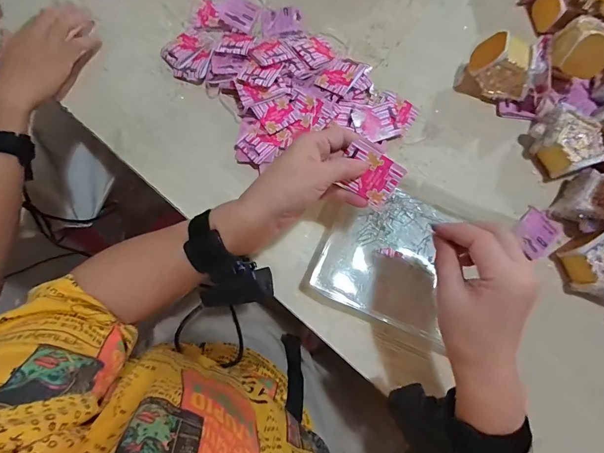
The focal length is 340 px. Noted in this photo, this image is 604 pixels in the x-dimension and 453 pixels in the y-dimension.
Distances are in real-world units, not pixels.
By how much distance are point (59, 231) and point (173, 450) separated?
59.4cm

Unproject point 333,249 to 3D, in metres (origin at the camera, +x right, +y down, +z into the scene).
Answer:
(0.040, 0.030, 0.427)

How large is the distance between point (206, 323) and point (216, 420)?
9.33 inches

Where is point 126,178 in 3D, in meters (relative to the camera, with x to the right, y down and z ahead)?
(-0.327, -0.089, 0.632)

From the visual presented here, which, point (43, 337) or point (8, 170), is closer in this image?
point (43, 337)

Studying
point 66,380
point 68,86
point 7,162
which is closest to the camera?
point 66,380

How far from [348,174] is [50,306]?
0.280 meters

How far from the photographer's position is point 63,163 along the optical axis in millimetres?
555

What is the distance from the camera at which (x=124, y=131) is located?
454 mm

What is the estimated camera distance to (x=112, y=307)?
0.316 m

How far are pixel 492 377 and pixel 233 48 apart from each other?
1.534 ft

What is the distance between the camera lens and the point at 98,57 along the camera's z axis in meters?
0.468

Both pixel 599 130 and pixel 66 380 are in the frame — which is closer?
pixel 66 380

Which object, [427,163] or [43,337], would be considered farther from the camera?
[427,163]

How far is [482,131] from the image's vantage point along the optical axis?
45.8 cm

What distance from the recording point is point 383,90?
46.7 cm

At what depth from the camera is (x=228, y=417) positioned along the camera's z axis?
0.958ft

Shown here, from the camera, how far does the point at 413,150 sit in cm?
45.2

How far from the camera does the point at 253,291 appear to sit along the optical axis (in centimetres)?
32.2

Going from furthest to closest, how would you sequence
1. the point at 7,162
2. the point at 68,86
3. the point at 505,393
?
the point at 68,86 → the point at 7,162 → the point at 505,393

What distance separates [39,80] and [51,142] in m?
0.133

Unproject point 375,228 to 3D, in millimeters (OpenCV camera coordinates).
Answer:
(93, 3, 429)

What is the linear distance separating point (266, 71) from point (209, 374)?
36.3 cm
